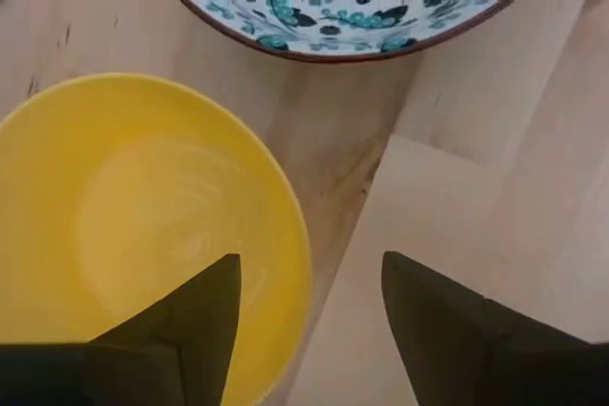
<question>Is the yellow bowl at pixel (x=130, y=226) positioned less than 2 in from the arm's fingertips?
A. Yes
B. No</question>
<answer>B</answer>
